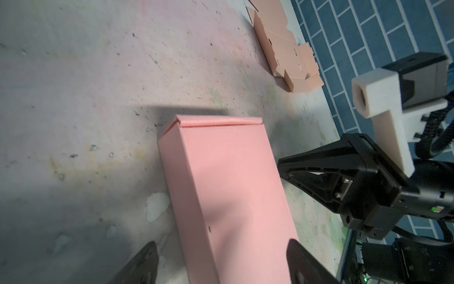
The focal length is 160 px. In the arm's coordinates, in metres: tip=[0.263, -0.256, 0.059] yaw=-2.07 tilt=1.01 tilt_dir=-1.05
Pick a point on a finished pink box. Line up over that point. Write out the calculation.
Finished pink box: at (237, 230)
Going straight down, the gripper lands at: (210, 245)
Gap right in the image ≈ 0.022 m
Gap up in the image ≈ 0.007 m
Image right, in the arm's axes = (cos(yaw), sin(yaw)) = (cos(-2.07), sin(-2.07)) = (-0.479, -0.878)
Image up, in the arm's axes = (-sin(yaw), cos(yaw)) = (0.878, -0.479)
Move = gap right × image right + gap up × image up = 0.022 × (-0.479, -0.878) + 0.007 × (0.878, -0.479) = (-0.004, -0.023) m
New position = tip + move = (0.263, -0.256) + (-0.004, -0.023) = (0.259, -0.279) m
Distance to move = √((-0.004)² + (-0.023)²) = 0.023 m
Lined up already (within 0.02 m)? 0.023 ≥ 0.02, so no
